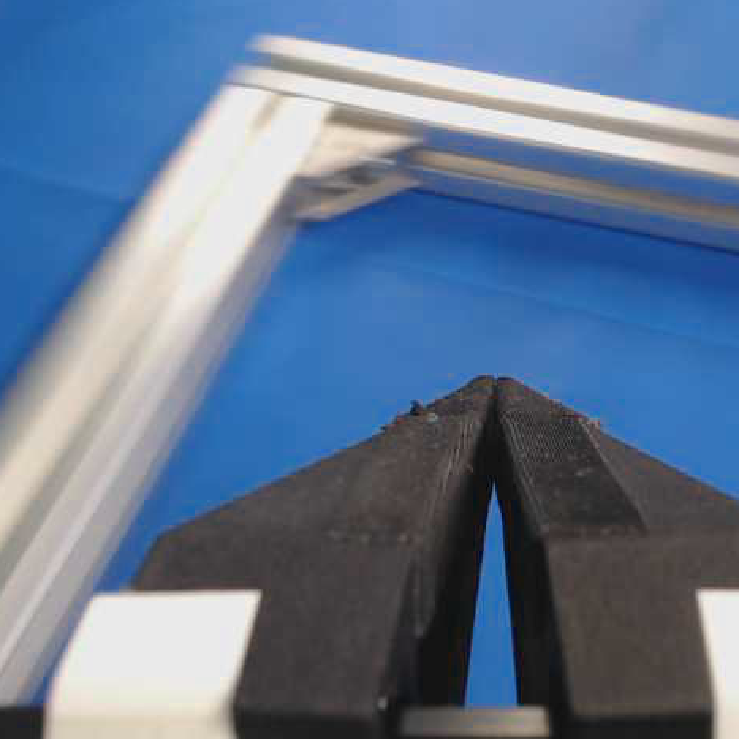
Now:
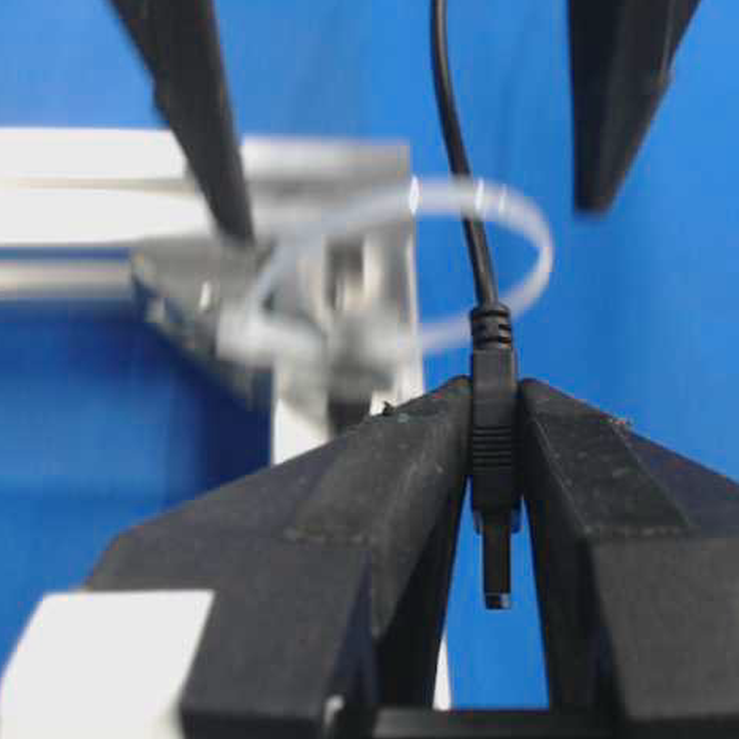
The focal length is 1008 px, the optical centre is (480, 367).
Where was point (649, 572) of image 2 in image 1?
on the gripper
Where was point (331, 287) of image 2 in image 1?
out of view
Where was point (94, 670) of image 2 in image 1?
on the gripper
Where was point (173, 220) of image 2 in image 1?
out of view
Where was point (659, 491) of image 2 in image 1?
on the gripper
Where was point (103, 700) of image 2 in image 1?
on the gripper
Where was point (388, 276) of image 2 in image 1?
out of view
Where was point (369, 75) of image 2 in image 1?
out of view
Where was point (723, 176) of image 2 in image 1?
out of view
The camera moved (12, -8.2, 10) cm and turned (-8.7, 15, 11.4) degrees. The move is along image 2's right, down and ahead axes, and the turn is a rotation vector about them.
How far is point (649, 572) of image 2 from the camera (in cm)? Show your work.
Match in image 1: it moves with the camera, so can't triangulate
Estimated depth ≈ 7.2 cm
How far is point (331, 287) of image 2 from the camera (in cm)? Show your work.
Match in image 1: out of view, so can't triangulate
Estimated depth ≈ 20.5 cm
